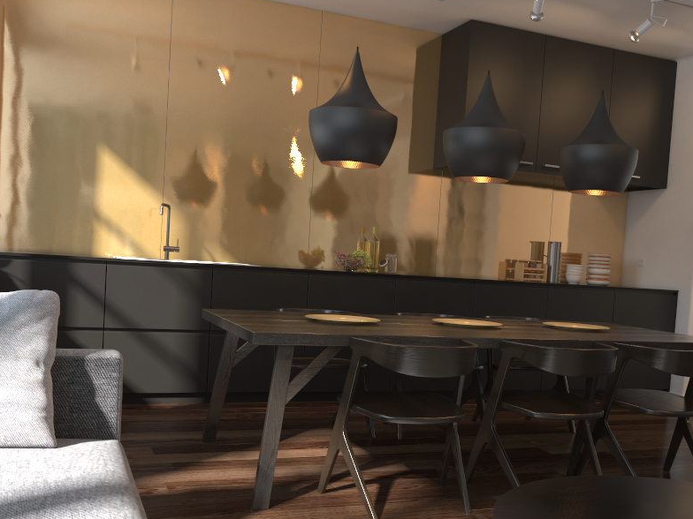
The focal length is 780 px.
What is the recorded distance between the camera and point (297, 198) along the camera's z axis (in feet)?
19.2

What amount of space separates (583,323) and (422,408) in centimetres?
188

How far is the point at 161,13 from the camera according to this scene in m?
5.50

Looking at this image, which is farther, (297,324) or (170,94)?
(170,94)

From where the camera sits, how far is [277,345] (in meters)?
3.06

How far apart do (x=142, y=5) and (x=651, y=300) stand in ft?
14.4

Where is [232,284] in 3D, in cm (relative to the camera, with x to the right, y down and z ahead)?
(-72, 16, 499)

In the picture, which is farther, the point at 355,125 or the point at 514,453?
the point at 514,453

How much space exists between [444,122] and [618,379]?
3115mm

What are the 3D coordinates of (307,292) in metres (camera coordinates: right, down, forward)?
(-0.26, 0.22, 5.16)

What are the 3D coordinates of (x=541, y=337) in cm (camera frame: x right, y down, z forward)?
(87, 35, 344)

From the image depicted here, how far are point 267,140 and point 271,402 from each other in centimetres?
311

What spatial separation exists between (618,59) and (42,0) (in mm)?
4252

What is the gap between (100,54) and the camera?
5.37 meters

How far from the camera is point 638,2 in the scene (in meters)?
5.19

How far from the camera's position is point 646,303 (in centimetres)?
615

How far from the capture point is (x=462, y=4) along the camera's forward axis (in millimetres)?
5521

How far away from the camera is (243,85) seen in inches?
225

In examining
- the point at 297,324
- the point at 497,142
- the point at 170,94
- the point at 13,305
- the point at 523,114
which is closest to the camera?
the point at 13,305

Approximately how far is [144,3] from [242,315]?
2.82m

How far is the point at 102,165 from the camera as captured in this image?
5387 millimetres

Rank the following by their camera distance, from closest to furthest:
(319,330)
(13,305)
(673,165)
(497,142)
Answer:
(13,305) → (319,330) → (497,142) → (673,165)

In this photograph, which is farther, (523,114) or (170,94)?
(523,114)
